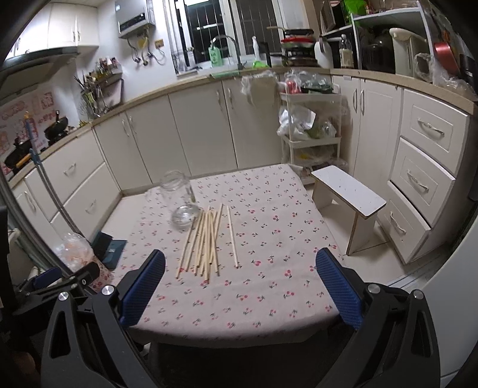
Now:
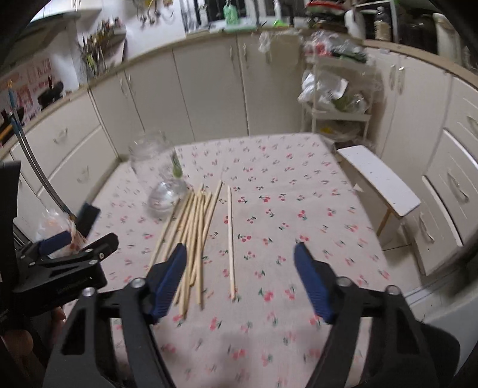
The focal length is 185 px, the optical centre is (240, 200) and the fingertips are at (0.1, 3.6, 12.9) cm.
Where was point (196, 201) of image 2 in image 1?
[207, 217]
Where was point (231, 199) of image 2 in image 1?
[230, 213]
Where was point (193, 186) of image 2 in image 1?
[203, 208]
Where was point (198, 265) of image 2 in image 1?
[213, 251]
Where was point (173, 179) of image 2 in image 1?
[189, 204]
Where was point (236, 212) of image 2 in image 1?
[234, 221]
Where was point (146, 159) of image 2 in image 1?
[169, 191]
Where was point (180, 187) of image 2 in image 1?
[194, 209]
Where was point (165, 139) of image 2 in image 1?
[183, 178]
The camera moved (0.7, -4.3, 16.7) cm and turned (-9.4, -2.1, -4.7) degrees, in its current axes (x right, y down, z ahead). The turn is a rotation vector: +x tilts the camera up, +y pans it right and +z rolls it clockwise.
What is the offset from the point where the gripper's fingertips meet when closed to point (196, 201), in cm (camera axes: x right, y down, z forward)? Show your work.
Match in image 1: (207, 217)
Lens distortion: small
Without the rotation = (207, 217) rotated by (9.4, 2.1, 4.7) degrees = (214, 184)
Shift in x = 214 - 196 = 18 px
Pixels from centre = 214 - 240 = -26 px
Depth = (focal length * move right - pixels from centre * move ahead) / shift = (185 * 0.7 - (-26) * 16.7) / 18 = (129.5 - (-434.2)) / 18 = 563.7 / 18 = 31.3 cm
Right of the camera ~ -7.6 cm
Down from the camera ~ 0.3 cm
From the fingertips = (right, down, depth) - fingertips = (-7.6, 0.3, 31.3) - (0.1, 3.6, 12.9) = (-7.7, -3.3, 18.4) cm
Would closing now pinch that exact spot? no
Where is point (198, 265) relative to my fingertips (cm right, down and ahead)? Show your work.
Match in image 1: (213, 251)
Lens distortion: small
Without the rotation = (213, 251) rotated by (9.4, 2.1, 4.7) degrees = (218, 217)
Shift in y = 217 - 265 = -48 px
Pixels from centre = 217 - 200 = 17 px
Depth = (focal length * move down - pixels from centre * move ahead) / shift = (185 * (-4.3) - 17 * 16.7) / (-48) = (-795.5 - 283.9) / (-48) = -1079.4 / (-48) = 22.5 cm
Right of the camera ~ -5.5 cm
Down from the camera ~ 8.4 cm
From the fingertips = (right, down, depth) - fingertips = (-5.5, 8.4, 22.5) - (0.1, 3.6, 12.9) = (-5.6, 4.8, 9.6) cm
Would closing now pinch that exact spot? no
